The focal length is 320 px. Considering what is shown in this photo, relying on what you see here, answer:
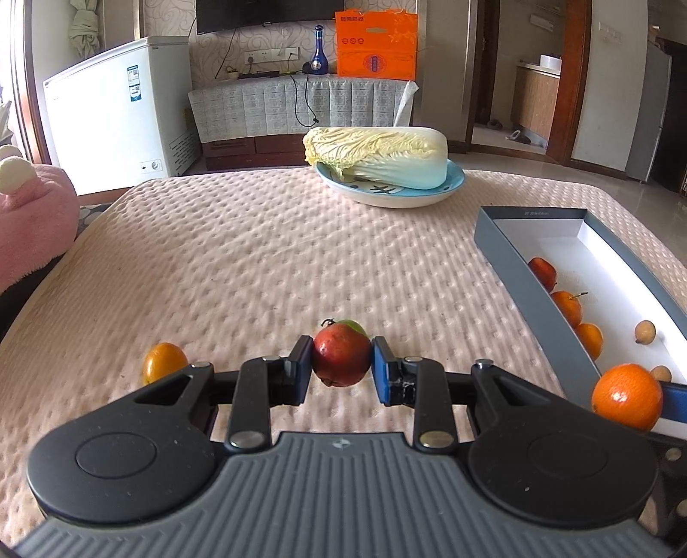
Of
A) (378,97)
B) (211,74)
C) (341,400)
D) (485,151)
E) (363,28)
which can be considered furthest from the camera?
(485,151)

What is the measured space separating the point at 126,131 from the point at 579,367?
6.275ft

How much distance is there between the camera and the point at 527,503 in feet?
0.125

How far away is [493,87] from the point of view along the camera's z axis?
2714mm

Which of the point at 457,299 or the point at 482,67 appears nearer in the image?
the point at 457,299

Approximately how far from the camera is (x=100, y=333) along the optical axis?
21.7cm

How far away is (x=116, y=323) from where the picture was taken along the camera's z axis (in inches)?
8.98

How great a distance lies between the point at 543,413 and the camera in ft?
0.197

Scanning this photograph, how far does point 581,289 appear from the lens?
0.861 feet

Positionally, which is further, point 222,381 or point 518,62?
point 518,62

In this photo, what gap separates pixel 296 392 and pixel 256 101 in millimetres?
1719

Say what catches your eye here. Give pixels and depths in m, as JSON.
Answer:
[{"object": "table", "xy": [258, 258], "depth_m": 0.306}, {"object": "red fruit", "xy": [341, 354], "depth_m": 0.132}]

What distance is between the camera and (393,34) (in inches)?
49.23

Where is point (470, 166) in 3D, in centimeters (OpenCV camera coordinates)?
(83.9, -67.4, 190.9)

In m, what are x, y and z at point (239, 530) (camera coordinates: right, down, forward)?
(-0.016, 0.041, 0.036)

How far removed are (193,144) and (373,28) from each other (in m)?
1.255

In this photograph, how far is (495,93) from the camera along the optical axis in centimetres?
276.1

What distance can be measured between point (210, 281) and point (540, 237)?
0.365 meters
